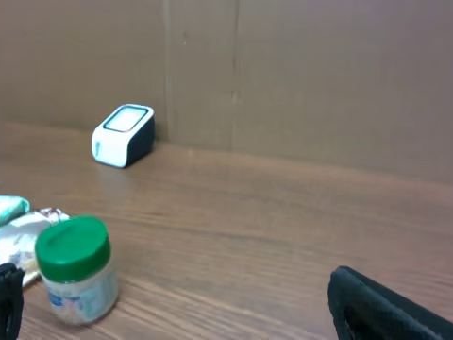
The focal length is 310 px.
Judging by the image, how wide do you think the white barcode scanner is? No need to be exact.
Approx. 0.12 m.

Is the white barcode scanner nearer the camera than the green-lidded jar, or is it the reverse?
The green-lidded jar.

